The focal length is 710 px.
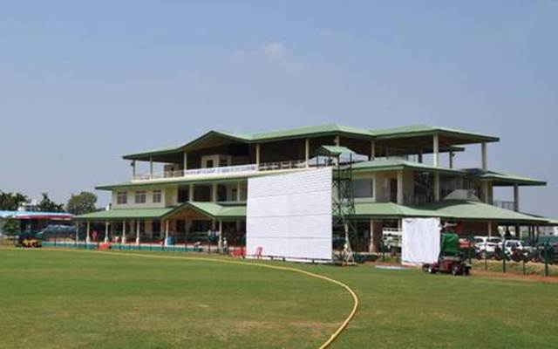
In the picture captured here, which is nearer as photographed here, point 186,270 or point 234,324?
point 234,324

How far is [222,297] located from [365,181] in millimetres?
39739

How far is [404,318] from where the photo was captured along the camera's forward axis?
54.6 feet

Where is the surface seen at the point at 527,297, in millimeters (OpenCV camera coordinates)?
(7928, 3943, 22719)

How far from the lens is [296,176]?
49750 mm

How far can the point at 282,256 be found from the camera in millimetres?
50188

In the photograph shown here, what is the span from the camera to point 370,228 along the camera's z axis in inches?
2175

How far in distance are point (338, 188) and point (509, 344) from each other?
119 feet

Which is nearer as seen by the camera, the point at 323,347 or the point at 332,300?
the point at 323,347

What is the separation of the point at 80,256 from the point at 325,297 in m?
34.7

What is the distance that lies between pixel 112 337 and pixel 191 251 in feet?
172

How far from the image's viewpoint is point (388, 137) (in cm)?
6512

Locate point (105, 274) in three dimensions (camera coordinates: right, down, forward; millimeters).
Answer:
(-7423, 4282, 30484)

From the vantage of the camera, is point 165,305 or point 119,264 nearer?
point 165,305

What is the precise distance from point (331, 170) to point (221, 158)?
3369 cm

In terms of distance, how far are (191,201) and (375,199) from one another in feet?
71.6

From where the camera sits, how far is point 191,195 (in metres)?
77.3

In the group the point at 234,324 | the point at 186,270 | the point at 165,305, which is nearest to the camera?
the point at 234,324

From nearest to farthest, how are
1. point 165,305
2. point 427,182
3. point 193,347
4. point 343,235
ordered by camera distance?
point 193,347
point 165,305
point 343,235
point 427,182

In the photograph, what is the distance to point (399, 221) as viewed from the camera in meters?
53.4

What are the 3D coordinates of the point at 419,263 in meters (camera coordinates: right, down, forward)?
(8.49, 5.34, 42.88)

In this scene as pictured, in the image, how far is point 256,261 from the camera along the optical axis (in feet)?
160

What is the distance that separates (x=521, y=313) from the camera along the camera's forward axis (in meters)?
18.0
